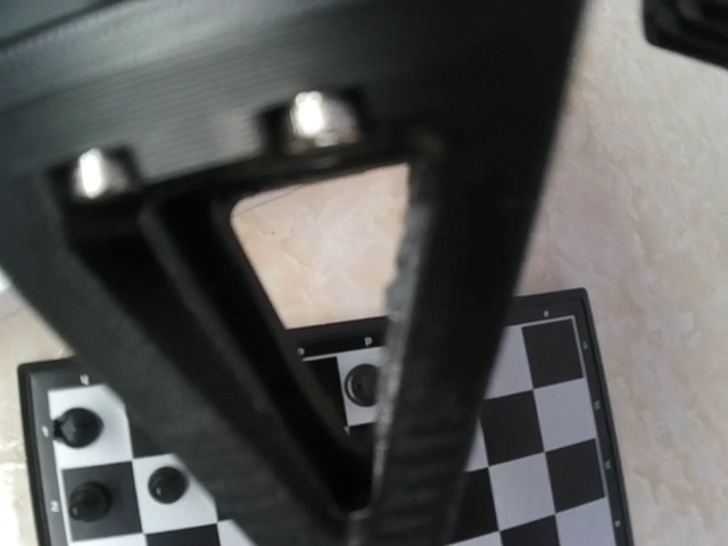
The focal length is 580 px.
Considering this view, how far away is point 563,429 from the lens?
27.7 centimetres

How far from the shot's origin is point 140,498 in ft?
0.75

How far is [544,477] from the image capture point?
0.882ft

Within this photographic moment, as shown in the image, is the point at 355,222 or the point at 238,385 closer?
the point at 238,385

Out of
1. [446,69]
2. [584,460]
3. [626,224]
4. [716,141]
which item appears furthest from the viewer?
[716,141]

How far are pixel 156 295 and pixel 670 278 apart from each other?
1.138 feet

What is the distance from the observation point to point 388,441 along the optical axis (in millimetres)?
62

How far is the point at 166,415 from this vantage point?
0.06 metres

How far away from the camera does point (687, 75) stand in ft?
1.25

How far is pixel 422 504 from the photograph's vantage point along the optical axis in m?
0.07

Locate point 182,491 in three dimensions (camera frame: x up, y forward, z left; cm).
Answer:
(-9.2, 22.9, 7.4)

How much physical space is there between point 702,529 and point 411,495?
0.33 metres

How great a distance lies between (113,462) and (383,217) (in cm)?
17.5

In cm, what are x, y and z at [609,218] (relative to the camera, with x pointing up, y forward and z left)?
(3.3, 33.3, -15.1)

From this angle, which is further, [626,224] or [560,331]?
[626,224]

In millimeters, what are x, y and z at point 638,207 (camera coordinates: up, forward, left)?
(41, 340, -175)

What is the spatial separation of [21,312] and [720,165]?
0.44 meters

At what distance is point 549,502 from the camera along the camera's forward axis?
0.875ft

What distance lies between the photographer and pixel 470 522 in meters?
0.26

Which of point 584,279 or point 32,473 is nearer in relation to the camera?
point 32,473

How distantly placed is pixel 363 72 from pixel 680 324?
34.8cm

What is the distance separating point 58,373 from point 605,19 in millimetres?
403

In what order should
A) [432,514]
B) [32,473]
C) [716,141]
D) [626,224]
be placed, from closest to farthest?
[432,514] → [32,473] → [626,224] → [716,141]
